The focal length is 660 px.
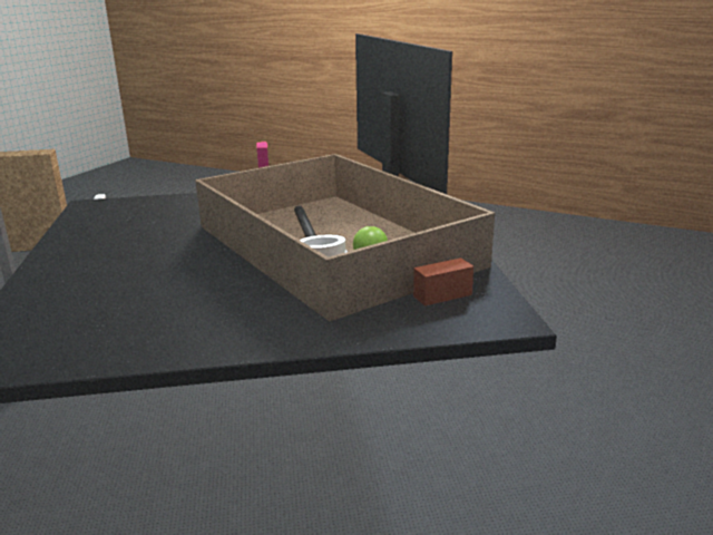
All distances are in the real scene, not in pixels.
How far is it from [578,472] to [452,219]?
3.195 ft

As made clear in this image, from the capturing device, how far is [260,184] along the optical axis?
1677mm

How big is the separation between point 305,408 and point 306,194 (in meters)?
0.827

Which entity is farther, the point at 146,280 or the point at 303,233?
the point at 303,233

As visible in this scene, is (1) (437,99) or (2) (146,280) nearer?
(2) (146,280)

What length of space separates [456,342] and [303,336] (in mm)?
260

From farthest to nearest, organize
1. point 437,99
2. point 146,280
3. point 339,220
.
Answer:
point 339,220, point 437,99, point 146,280

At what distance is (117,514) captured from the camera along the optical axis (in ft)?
5.956

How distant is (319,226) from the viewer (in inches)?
63.29

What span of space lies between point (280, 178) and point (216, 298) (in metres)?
0.527

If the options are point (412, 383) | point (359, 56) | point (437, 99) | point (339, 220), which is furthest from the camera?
point (412, 383)

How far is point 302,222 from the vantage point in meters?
1.574

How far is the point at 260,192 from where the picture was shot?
5.527ft

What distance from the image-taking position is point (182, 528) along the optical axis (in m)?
1.764

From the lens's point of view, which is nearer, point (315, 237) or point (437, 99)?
point (315, 237)

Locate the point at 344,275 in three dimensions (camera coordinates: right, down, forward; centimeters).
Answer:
(-2.1, 1.5, 116.2)

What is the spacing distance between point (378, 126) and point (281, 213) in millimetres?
390

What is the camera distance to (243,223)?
139.8cm

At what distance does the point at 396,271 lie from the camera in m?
1.229

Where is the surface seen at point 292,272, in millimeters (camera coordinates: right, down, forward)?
(-122, 10, 1255)

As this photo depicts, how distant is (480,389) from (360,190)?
97.9 cm

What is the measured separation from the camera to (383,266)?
1207 mm

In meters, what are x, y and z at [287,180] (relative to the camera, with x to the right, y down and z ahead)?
(-0.179, -0.228, 1.719)
